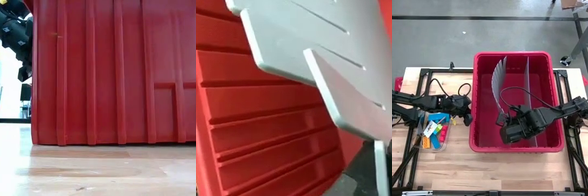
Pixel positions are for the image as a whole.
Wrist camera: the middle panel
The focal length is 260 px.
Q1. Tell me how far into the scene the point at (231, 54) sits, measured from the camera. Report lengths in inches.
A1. 9.2

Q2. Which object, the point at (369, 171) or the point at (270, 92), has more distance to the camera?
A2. point at (270, 92)

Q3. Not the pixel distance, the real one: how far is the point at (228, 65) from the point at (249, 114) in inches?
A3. 1.7

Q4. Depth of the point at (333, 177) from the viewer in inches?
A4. 11.2

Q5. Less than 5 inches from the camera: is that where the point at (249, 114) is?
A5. No.

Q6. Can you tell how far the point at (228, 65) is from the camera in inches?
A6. 9.0

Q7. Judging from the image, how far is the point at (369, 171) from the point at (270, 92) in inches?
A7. 7.4

